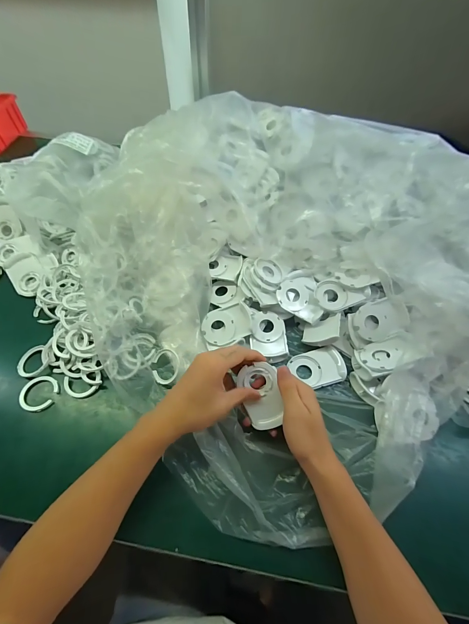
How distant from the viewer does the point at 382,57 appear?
1.70 m

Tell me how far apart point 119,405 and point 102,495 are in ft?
0.42

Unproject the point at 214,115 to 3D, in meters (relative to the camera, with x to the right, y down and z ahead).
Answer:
(-0.039, -0.380, 0.565)

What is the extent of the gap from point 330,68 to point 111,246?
214.7 cm

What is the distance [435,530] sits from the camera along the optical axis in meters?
0.34

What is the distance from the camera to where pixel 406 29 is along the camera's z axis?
1567 millimetres

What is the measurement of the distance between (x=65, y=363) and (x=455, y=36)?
7.060ft

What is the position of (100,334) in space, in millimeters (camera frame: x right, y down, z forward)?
(-202, 36, 418)

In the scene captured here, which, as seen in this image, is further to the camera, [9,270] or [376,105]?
[376,105]

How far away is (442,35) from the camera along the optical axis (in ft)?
4.82

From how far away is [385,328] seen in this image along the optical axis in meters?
0.44

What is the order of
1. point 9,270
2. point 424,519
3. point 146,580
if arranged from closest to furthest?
point 424,519, point 146,580, point 9,270

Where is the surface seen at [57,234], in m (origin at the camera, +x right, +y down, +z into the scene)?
(-0.369, -0.158, 0.583)

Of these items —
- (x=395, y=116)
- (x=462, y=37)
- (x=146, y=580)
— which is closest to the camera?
(x=146, y=580)

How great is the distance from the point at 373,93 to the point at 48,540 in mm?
2462

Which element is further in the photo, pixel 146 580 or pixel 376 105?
pixel 376 105

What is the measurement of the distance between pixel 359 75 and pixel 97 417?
7.737ft

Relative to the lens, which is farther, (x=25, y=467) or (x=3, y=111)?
(x=3, y=111)

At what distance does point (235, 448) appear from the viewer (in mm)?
346

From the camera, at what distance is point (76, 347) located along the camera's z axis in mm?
412

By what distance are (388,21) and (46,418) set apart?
2.34 metres

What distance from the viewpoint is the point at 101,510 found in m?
0.28

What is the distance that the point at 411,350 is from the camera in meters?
0.40
